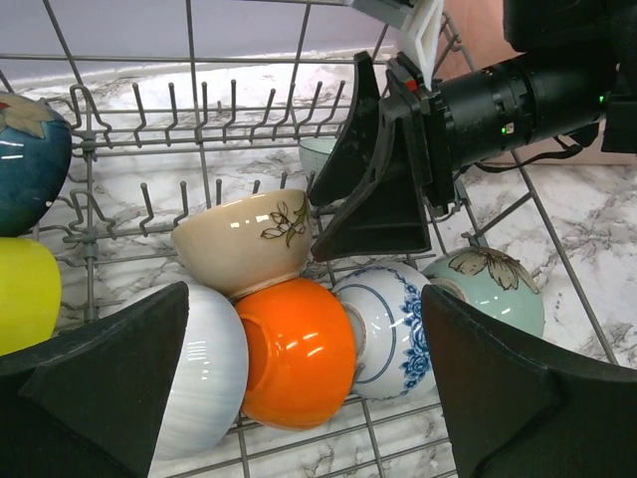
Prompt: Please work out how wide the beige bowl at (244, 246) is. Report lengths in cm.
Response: That'd be about 6.8 cm.

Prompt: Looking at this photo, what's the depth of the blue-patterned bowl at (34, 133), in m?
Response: Roughly 0.289 m from the viewpoint.

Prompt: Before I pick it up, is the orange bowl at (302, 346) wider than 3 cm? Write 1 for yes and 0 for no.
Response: 1

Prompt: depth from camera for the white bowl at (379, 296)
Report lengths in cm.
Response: About 29.3 cm from the camera.

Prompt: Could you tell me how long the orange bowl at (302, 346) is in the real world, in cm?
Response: around 10.8 cm

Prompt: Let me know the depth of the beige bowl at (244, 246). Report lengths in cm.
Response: Approximately 27.8 cm.

